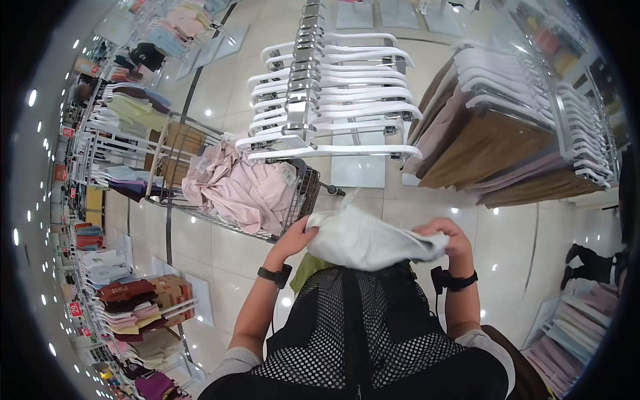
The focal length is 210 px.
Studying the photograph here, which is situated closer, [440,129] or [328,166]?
[440,129]

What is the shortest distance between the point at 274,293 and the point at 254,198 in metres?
0.480

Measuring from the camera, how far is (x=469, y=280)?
35.1 centimetres

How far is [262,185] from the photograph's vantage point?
2.806 feet

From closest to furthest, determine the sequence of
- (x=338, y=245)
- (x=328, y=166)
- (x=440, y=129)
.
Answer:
1. (x=338, y=245)
2. (x=440, y=129)
3. (x=328, y=166)

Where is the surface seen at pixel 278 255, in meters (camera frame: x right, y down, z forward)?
(-0.112, 0.146, 0.493)

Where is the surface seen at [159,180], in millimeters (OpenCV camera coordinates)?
(-1273, -121, 1219)

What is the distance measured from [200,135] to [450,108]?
112.9 cm

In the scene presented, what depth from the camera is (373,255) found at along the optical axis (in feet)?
1.248

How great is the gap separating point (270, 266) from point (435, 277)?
0.405m

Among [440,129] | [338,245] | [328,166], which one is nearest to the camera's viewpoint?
[338,245]

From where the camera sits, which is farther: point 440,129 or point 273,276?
point 440,129

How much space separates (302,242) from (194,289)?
203.1 centimetres

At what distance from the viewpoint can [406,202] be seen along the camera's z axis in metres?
1.545

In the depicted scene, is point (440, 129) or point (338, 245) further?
point (440, 129)

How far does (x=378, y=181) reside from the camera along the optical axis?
145.2 centimetres

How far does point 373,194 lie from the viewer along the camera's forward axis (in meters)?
1.477

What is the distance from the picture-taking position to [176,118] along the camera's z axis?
1353mm

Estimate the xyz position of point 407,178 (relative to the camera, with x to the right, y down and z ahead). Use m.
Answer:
(0.619, -0.135, 1.418)

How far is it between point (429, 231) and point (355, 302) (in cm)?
17.9

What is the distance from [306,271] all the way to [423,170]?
2.543ft

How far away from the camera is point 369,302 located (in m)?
0.333

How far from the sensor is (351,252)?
0.418 metres
